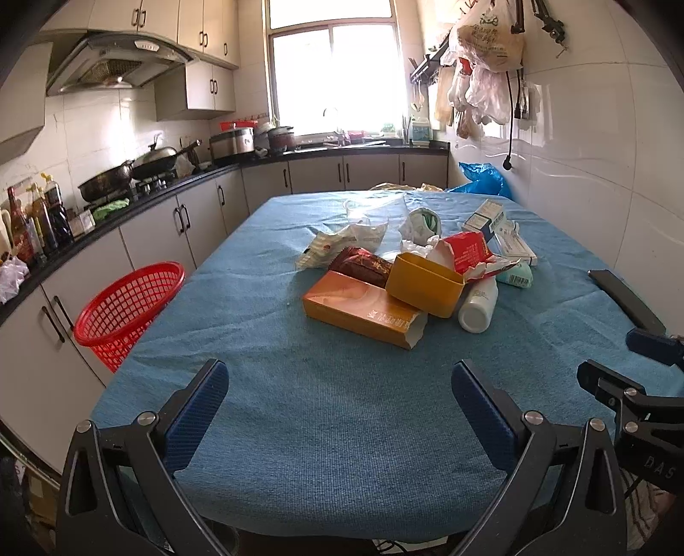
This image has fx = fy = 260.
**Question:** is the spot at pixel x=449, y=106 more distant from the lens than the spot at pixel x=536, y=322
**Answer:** Yep.

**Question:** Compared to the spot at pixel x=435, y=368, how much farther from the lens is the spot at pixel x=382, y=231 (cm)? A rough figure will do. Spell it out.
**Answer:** Fifteen centimetres.

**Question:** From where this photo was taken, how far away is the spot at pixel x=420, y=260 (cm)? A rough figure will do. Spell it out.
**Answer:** Twenty-four centimetres.

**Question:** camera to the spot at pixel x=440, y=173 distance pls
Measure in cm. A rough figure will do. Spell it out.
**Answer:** One hundred fifty-seven centimetres.

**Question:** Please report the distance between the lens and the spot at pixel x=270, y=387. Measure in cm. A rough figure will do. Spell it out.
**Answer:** Seventeen centimetres.

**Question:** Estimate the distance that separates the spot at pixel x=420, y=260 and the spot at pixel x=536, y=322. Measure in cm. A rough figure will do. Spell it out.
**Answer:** Fourteen centimetres.

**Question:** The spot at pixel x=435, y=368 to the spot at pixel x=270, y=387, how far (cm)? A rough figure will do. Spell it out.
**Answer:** Twelve centimetres.

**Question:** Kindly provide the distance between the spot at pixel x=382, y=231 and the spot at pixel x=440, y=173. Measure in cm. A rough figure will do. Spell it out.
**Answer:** One hundred fifty-three centimetres.

